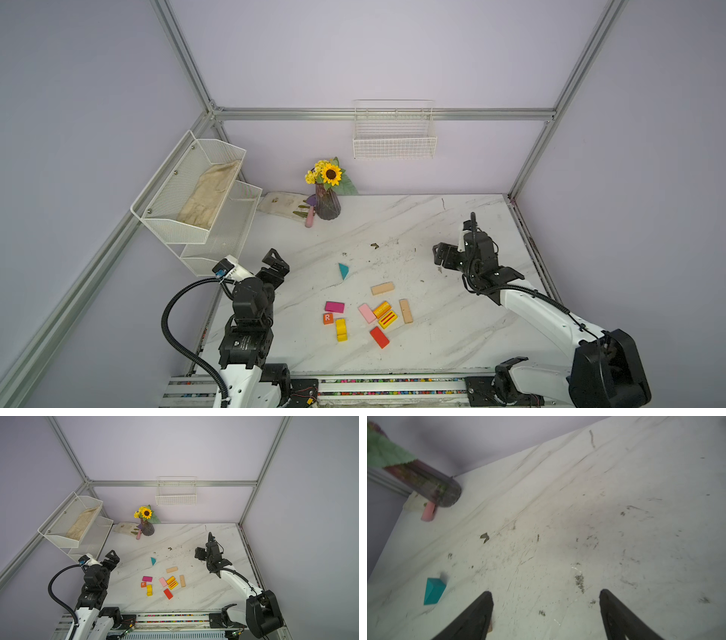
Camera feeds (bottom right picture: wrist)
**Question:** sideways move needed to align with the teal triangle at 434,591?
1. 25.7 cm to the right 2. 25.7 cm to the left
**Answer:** 2

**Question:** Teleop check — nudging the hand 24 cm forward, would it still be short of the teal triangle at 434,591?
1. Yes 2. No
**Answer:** 2

